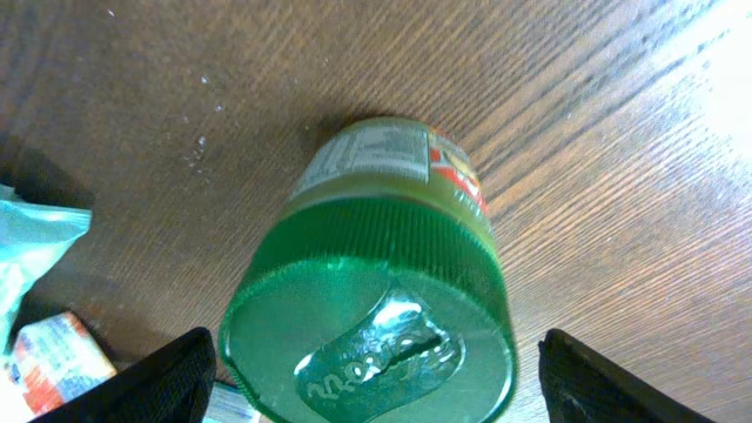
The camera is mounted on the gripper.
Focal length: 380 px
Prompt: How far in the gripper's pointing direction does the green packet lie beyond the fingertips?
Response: ~7 centimeters

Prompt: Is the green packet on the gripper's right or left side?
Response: left

